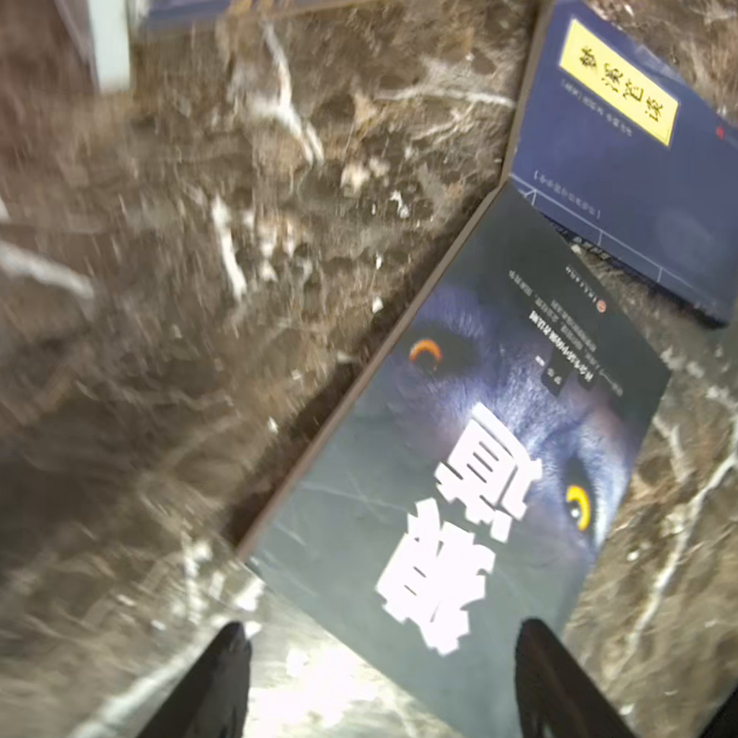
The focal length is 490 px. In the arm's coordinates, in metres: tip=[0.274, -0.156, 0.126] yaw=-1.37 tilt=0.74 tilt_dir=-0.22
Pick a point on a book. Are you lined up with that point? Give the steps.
Book: at (433, 525)
Going straight down, the gripper lands at: (286, 568)
Error right in the picture ≈ 0.066 m
Error up in the picture ≈ 0.011 m
Picture right, in the arm's axes = (cos(yaw), sin(yaw)) = (cos(-1.37), sin(-1.37)) = (0.199, -0.980)
Picture up, in the arm's axes = (-sin(yaw), cos(yaw)) = (0.980, 0.199)
Move = error right · picture right + error up · picture up = 0.066 · (0.199, -0.980) + 0.011 · (0.980, 0.199) = (0.024, -0.062) m
Target = tip + move = (0.274, -0.156) + (0.024, -0.062) = (0.298, -0.218) m
Distance to move = √(0.024² + (-0.062)²) = 0.066 m
Lined up (within 0.02 m)? 0.066 ≥ 0.02, so no
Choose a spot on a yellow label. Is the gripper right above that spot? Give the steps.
Yellow label: at (591, 63)
Going straight down, the gripper lands at: (286, 568)
Error right in the picture ≈ 0.178 m
Error up in the picture ≈ 0.259 m
Picture right, in the arm's axes = (cos(yaw), sin(yaw)) = (cos(-1.37), sin(-1.37)) = (0.199, -0.980)
Picture up, in the arm's axes = (-sin(yaw), cos(yaw)) = (0.980, 0.199)
Move = error right · picture right + error up · picture up = 0.178 · (0.199, -0.980) + 0.259 · (0.980, 0.199) = (0.289, -0.123) m
Target = tip + move = (0.274, -0.156) + (0.289, -0.123) = (0.563, -0.279) m
Distance to move = √(0.289² + (-0.123)²) = 0.314 m
Lined up (within 0.02 m)? 0.314 ≥ 0.02, so no
